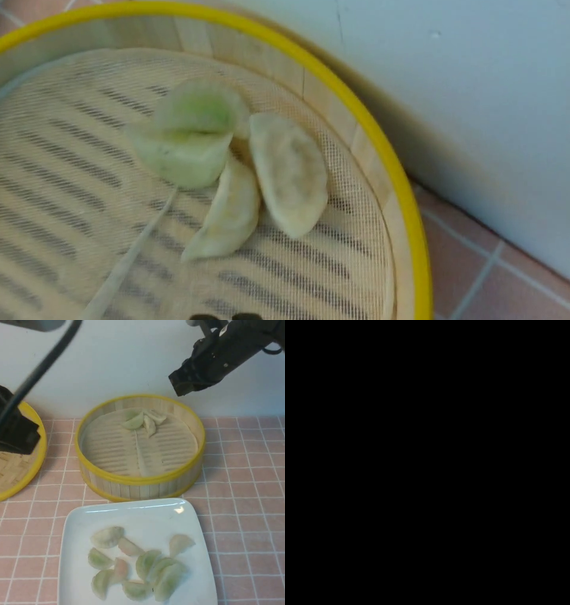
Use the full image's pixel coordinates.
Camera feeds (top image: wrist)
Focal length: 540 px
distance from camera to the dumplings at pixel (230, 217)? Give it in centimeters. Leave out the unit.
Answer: 25
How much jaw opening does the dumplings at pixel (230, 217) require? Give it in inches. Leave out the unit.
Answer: 1
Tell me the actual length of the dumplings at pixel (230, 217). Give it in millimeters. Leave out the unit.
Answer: 46
